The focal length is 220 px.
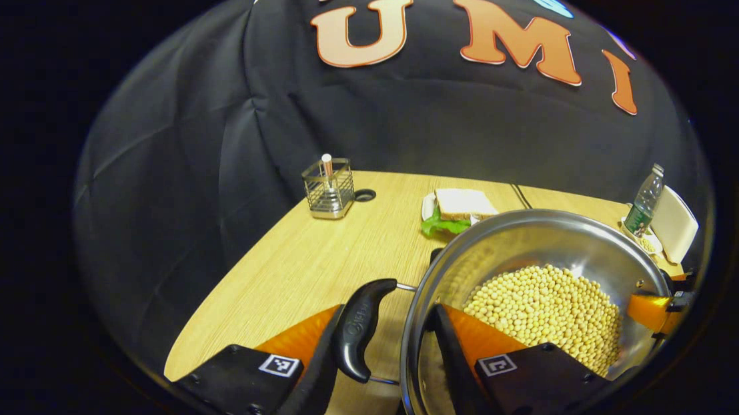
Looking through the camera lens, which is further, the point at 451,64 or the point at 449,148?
the point at 449,148

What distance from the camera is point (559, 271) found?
0.164m

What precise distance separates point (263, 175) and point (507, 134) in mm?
796

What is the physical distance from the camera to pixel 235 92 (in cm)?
51.6

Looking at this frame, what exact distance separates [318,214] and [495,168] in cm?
51.1

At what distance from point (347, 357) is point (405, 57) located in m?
0.612

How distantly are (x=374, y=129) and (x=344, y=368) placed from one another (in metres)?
0.612

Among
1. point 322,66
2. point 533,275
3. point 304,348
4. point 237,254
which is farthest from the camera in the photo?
point 237,254

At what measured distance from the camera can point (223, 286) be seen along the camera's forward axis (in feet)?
1.044

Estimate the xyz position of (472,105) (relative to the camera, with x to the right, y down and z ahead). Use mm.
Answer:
(257, -302, 442)

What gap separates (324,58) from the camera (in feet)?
1.481

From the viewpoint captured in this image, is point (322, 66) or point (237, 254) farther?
point (237, 254)

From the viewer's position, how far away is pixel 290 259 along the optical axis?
380 mm

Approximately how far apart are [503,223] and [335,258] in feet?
0.950

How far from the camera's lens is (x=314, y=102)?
56.7 cm

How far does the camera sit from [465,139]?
514 mm

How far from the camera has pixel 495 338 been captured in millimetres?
78

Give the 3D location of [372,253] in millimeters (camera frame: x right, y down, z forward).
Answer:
(5, 94, 376)

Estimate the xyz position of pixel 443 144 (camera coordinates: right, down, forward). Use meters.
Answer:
(0.205, -0.201, 0.548)

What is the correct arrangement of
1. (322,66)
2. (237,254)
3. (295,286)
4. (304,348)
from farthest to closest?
(237,254), (322,66), (295,286), (304,348)

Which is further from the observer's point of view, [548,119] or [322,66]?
[322,66]

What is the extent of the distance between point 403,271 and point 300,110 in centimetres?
61.2

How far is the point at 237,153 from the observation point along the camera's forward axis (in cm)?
59.3
